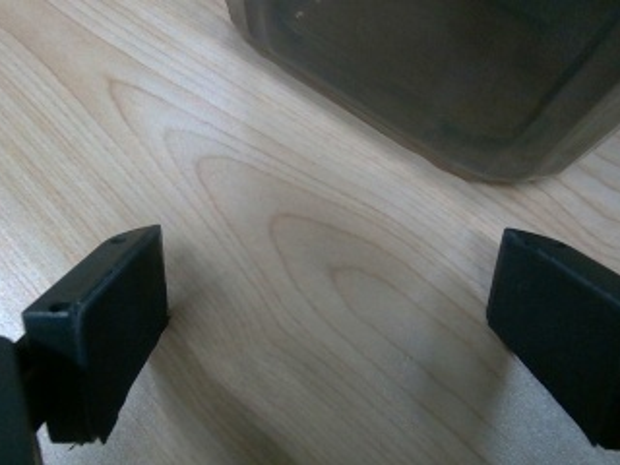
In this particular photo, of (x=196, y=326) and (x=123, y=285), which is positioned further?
(x=196, y=326)

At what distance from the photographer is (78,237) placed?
0.108 meters

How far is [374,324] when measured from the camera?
0.331 ft

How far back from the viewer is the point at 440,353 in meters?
0.099

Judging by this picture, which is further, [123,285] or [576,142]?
[576,142]

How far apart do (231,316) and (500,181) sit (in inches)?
3.23

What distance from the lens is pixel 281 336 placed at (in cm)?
9.8

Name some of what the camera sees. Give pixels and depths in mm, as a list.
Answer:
- box (475, 78): 98 mm

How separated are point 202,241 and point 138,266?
36 mm

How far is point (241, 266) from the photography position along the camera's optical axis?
10.6 centimetres

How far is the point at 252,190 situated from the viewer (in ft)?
0.384

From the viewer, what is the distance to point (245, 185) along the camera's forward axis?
4.64 inches

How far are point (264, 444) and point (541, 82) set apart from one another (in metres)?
0.095

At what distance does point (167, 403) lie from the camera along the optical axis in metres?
0.090

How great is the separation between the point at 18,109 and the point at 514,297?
0.488 feet

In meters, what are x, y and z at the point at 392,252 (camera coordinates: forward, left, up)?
(0.110, -0.021, -0.005)

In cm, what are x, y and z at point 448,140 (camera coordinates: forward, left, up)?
(11.7, -3.8, 2.5)
